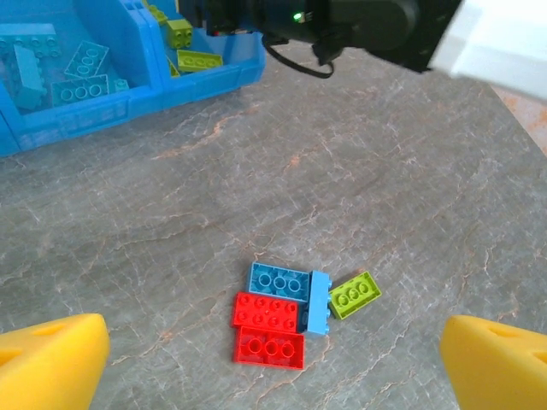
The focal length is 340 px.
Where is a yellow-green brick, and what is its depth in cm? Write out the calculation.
Position in the image: (360, 290)
Endpoints: (345, 283), (360, 307)
Apparent size = √((360 − 345)² + (307 − 283)²) = 28 px
True size ≈ 3.2 cm
Depth = focal length × true size ÷ apparent size = 340 × 3.2 ÷ 28 = 38.9 cm
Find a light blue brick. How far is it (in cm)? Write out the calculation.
Position in the image: (314, 313)
Endpoints: (313, 336), (317, 271)
Apparent size = √((317 − 313)² + (336 − 271)²) = 65 px
True size ≈ 6.5 cm
Depth = focal length × true size ÷ apparent size = 340 × 6.5 ÷ 65 = 34.0 cm
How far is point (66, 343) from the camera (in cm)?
7.6
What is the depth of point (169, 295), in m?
0.33
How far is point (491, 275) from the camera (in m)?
0.47
